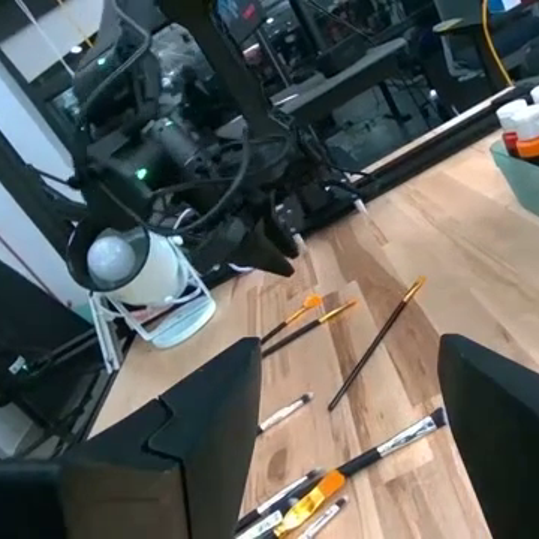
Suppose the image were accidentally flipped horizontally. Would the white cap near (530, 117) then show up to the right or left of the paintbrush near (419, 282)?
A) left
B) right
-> A
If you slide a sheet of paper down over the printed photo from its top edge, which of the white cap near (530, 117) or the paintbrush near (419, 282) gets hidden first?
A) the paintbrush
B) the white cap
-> B
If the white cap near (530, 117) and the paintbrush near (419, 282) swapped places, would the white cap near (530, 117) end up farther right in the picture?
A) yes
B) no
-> B
